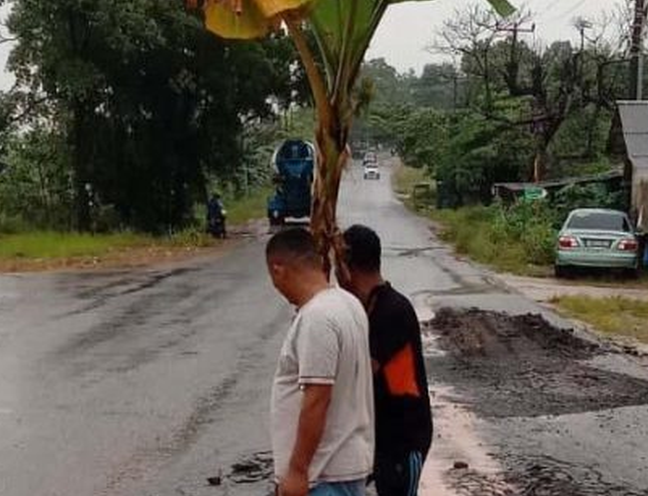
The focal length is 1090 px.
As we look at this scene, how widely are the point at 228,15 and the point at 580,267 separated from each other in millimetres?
19906

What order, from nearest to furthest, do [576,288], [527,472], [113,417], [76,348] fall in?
[527,472] → [113,417] → [76,348] → [576,288]

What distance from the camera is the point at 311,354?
389cm

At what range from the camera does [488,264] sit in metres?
27.3

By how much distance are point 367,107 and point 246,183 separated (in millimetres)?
56481

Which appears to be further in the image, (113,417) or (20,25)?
(20,25)

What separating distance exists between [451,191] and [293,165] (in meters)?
15.6

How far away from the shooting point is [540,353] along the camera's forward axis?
41.6 feet

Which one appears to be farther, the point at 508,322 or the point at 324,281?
the point at 508,322

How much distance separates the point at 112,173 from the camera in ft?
116

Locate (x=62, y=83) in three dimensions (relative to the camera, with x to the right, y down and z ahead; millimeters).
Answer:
(-7647, -4826, 31321)

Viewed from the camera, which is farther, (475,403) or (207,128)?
(207,128)

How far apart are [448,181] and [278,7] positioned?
1884 inches

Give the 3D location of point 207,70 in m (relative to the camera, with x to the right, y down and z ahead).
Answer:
(-3.66, -5.59, 34.05)

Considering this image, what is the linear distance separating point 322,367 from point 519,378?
24.5 ft

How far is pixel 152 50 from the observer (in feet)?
106

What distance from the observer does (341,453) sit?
13.3 ft

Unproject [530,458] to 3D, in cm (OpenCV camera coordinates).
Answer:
(145, 148, 789)

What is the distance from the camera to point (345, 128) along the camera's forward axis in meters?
4.96

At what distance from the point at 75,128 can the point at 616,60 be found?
18670 mm

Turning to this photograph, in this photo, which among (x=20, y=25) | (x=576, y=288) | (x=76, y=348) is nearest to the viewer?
(x=76, y=348)

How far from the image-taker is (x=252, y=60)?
34.9 metres

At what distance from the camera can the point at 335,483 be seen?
408 centimetres
